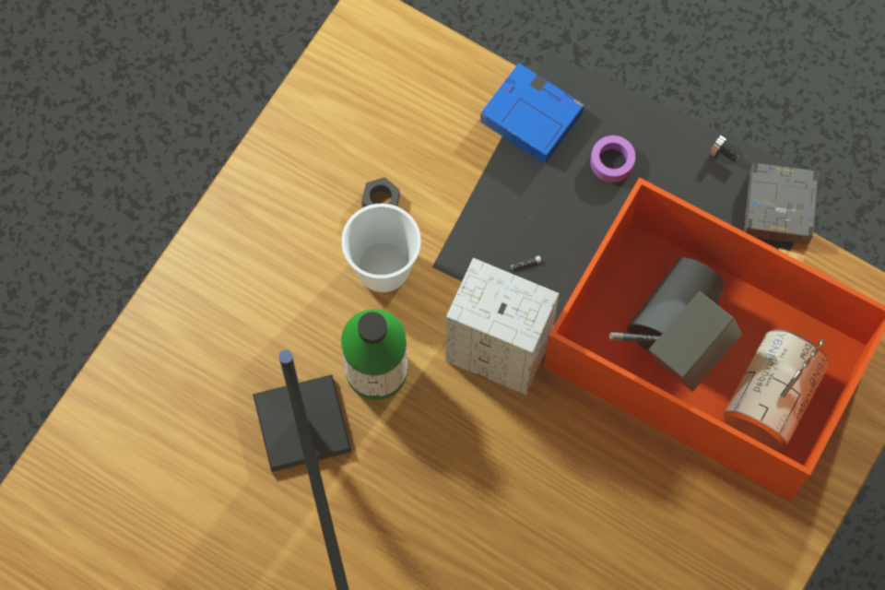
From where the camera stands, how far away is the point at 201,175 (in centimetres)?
306.0

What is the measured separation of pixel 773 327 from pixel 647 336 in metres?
0.185

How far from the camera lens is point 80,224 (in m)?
3.035

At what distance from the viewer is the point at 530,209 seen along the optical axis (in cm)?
226.6

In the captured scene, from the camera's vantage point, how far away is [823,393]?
2.198 m

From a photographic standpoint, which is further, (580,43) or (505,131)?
(580,43)

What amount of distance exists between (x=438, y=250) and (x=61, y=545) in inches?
20.38

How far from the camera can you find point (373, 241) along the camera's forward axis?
224.2cm

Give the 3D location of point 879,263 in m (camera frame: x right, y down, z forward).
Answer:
(0.650, -0.047, 3.020)

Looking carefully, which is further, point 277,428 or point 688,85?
point 688,85

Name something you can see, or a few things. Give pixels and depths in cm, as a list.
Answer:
- cup (381, 245): 224.8 cm
- bolt (723, 150): 227.3 cm

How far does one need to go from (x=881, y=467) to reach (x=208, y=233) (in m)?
1.157

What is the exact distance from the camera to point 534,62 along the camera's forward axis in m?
3.120

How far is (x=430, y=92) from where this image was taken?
231.0 centimetres

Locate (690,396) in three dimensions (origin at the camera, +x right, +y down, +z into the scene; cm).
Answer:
(26.8, 11.0, 219.6)

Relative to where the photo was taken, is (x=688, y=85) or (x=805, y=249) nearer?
(x=805, y=249)

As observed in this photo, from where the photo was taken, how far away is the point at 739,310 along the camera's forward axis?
7.306 feet

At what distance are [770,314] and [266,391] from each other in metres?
0.555
